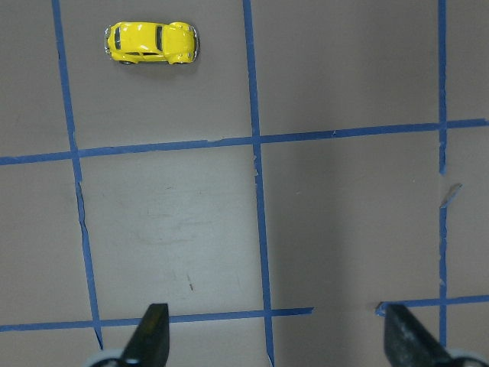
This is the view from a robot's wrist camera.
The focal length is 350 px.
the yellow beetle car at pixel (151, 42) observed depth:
0.42 m.
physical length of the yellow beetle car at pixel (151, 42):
0.11 m.
